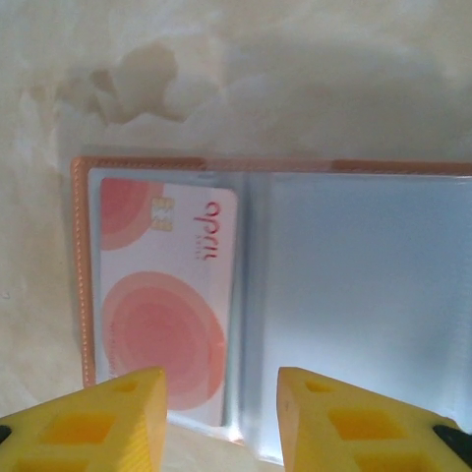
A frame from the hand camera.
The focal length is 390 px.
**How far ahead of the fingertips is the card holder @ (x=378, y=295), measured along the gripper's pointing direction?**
22 millimeters.

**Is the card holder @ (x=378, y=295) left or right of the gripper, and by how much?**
44 millimeters right.

